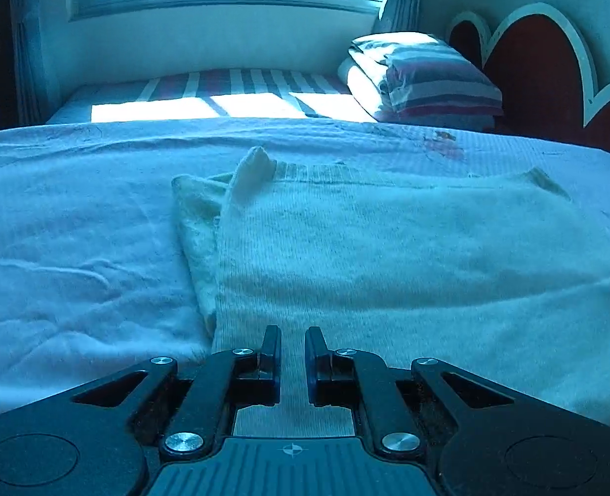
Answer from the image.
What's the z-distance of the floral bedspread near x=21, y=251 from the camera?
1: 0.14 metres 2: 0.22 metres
2
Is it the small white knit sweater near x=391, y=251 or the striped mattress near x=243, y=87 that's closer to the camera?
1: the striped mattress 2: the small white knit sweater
2
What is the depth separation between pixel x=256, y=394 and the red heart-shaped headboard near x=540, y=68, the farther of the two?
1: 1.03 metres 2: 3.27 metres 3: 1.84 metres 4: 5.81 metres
1
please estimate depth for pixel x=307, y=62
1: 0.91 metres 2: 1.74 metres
2
